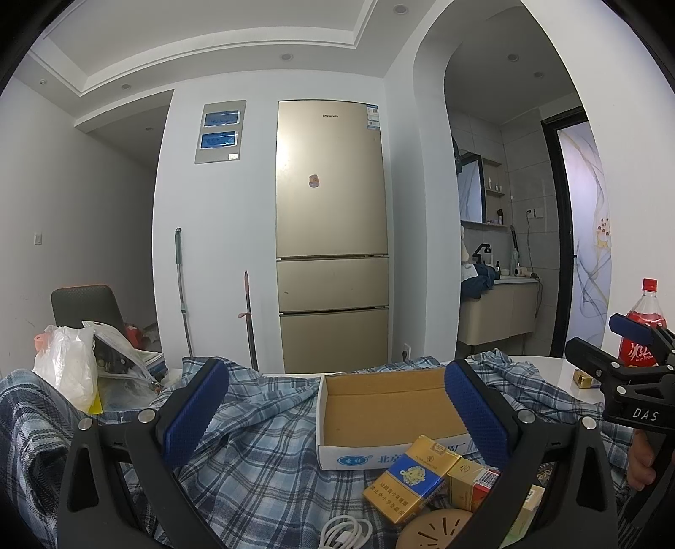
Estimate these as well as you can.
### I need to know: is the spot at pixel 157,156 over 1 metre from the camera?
Yes.

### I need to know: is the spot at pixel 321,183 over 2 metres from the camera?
No.

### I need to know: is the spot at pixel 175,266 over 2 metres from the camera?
No.

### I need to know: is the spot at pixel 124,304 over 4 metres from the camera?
No.

